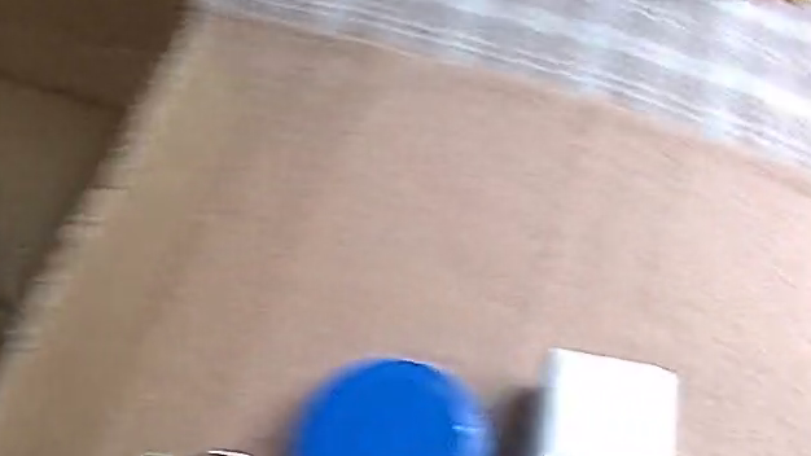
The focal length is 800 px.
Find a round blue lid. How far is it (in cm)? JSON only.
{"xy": [390, 444], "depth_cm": 20.2}
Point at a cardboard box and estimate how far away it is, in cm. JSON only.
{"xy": [44, 87], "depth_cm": 27.6}
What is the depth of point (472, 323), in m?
0.229
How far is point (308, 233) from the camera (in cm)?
24.5
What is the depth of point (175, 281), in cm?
24.2
